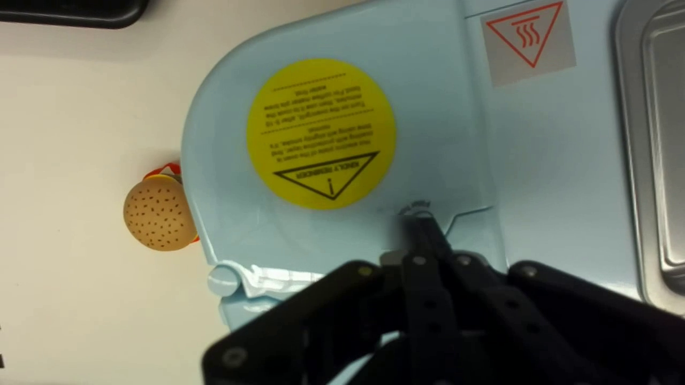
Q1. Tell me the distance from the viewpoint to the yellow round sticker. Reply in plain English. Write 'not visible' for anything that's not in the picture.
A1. The camera sees the yellow round sticker at a depth of 16.9cm.

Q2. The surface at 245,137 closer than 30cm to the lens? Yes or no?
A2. yes

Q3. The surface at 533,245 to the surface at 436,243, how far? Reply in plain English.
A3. The real-world distance between the surface at 533,245 and the surface at 436,243 is approximately 6.3cm.

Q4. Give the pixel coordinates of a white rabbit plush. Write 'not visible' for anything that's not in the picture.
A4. not visible

